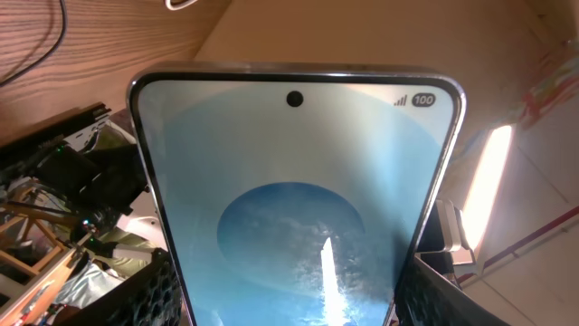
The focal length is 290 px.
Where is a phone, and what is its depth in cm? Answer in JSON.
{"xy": [294, 150], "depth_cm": 6.5}
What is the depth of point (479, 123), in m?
0.863
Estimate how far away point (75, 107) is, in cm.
46.0
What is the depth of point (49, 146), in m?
0.419
